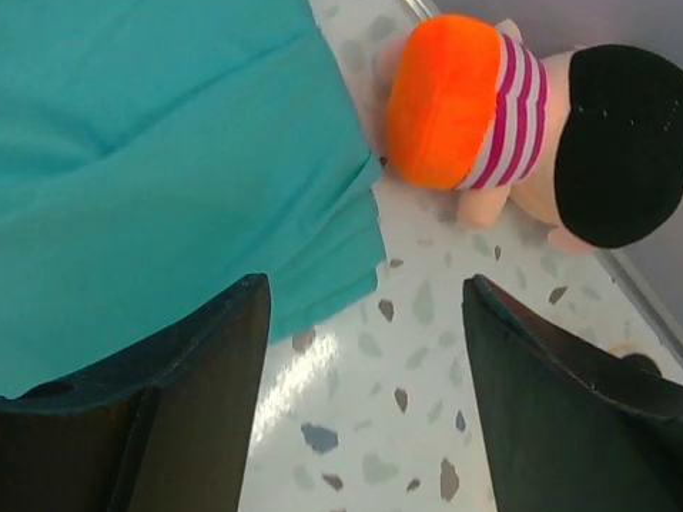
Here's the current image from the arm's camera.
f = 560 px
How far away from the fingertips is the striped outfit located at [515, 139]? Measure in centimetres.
15.8 centimetres

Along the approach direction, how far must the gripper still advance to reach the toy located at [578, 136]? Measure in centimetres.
13.3 centimetres

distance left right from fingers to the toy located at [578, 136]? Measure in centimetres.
10.7 centimetres to the right

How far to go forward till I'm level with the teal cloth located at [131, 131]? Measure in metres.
0.083 metres

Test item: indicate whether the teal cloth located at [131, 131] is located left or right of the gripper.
left

